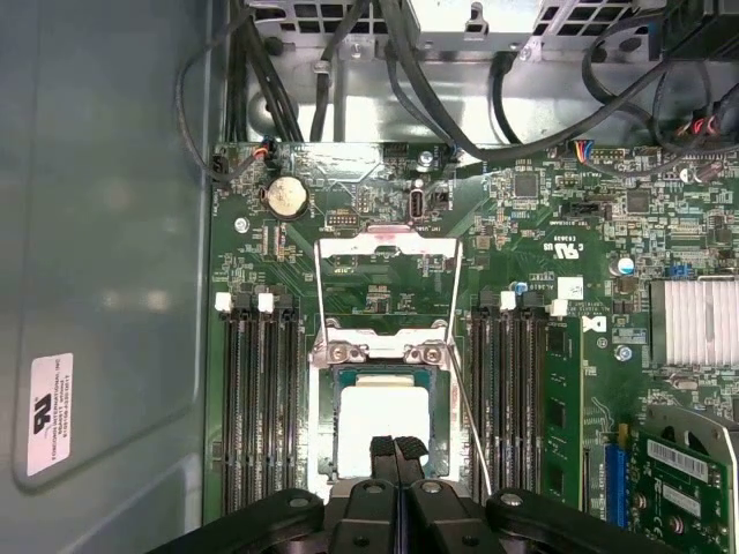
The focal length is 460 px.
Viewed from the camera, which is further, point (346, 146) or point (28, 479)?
point (346, 146)

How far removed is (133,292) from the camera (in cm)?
16.6

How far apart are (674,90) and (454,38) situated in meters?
0.166

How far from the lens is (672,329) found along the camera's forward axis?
222mm

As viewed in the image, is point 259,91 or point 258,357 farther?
point 259,91

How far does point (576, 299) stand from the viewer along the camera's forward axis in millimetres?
232

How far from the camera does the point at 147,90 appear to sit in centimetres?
17.3

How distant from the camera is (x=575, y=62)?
10.00 inches

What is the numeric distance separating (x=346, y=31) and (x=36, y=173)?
7.04 inches

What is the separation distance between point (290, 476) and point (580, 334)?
15.3 cm

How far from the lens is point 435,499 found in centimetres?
11.0

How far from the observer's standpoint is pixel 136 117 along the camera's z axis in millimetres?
165

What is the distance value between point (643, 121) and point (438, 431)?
0.193 metres

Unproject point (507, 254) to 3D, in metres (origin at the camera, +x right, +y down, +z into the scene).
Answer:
(0.072, -0.014, 0.234)

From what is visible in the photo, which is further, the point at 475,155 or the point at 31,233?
the point at 475,155

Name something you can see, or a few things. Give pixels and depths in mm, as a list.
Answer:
- cpu cover [389, 237]: 230 mm

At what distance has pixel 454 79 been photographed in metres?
0.254

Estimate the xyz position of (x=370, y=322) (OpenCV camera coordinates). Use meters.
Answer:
(0.002, 0.020, 0.233)
